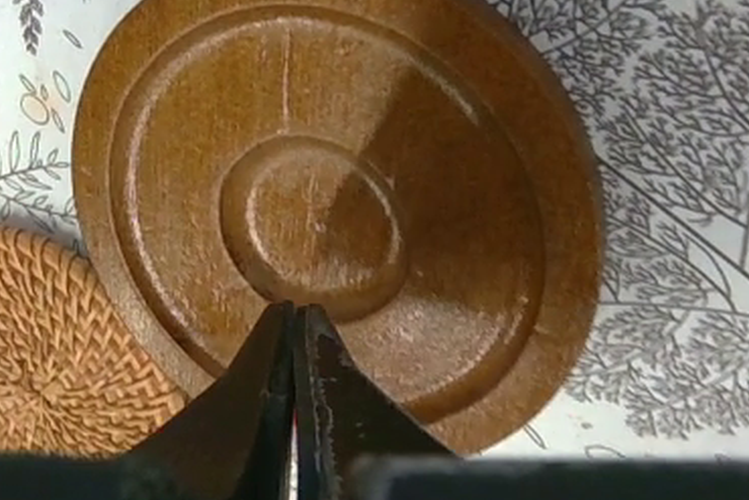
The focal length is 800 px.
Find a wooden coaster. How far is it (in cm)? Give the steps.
Position in the image: (322, 126)
Edge pixels: (77, 128), (599, 242)
Size in pixels = √((599 - 77)² + (242 - 128)²) = 534 px
Actual size ≈ 10.4 cm
Depth = focal length · actual size / size in pixels = 800 · 10.4 / 534 = 15.6 cm
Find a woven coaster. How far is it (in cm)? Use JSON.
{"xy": [25, 359], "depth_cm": 21.2}
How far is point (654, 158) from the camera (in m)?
0.13
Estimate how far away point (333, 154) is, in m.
0.15
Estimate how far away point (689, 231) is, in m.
0.13
